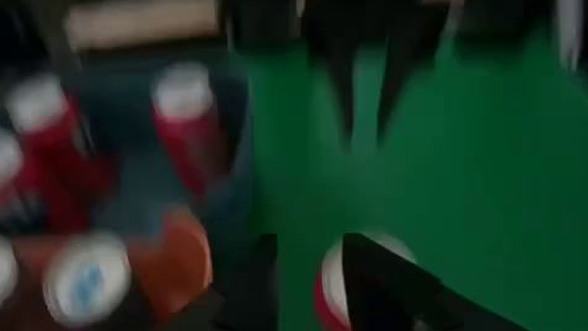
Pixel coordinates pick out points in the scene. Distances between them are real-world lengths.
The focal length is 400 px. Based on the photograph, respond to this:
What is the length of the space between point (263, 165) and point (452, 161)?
0.190m

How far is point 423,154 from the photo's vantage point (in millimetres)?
415

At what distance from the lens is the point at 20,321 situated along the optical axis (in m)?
0.232

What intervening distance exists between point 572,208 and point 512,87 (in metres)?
0.159

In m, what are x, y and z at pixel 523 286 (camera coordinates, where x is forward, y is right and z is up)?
(0.323, 0.182, -0.096)

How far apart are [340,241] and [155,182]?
20.2 cm

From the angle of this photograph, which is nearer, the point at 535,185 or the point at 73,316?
the point at 73,316

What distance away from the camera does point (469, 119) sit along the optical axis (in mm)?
438

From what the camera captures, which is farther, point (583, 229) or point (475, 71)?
point (475, 71)

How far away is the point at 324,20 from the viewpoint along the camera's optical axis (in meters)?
0.226

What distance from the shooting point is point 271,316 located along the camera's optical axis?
83 mm

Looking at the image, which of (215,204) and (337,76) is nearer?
(337,76)

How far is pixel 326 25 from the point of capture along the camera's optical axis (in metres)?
0.225

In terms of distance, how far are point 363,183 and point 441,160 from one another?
3.23 inches

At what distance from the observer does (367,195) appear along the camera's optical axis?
38.9 centimetres

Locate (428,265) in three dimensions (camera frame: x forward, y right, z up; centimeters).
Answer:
(34.0, 11.3, -8.5)

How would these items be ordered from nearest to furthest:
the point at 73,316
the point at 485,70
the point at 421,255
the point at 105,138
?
the point at 73,316 < the point at 421,255 < the point at 105,138 < the point at 485,70

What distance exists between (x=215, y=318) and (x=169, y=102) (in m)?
0.282

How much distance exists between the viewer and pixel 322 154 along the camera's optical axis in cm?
42.7

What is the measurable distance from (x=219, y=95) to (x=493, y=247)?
0.272 meters

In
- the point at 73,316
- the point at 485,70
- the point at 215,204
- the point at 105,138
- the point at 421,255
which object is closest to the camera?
the point at 73,316

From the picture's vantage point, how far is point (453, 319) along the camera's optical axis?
6.2cm

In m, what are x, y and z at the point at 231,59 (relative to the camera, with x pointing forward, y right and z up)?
(0.540, -0.085, 0.142)
